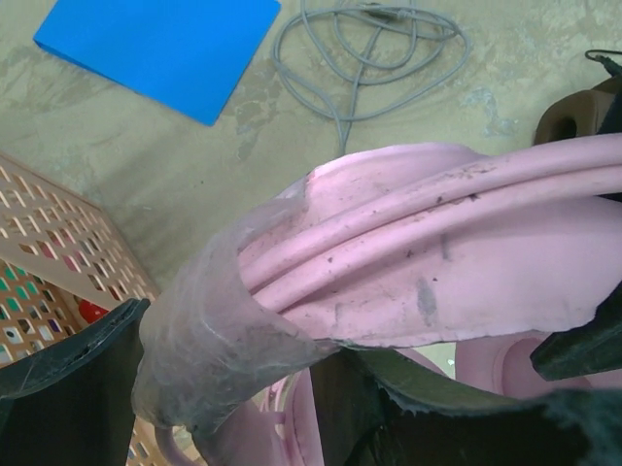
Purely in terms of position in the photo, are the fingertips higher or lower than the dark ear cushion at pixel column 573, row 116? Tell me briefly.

The fingertips are lower in the photo.

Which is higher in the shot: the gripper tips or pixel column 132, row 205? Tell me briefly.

Pixel column 132, row 205 is higher in the shot.

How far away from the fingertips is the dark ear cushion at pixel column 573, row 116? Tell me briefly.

I estimate 363 mm.

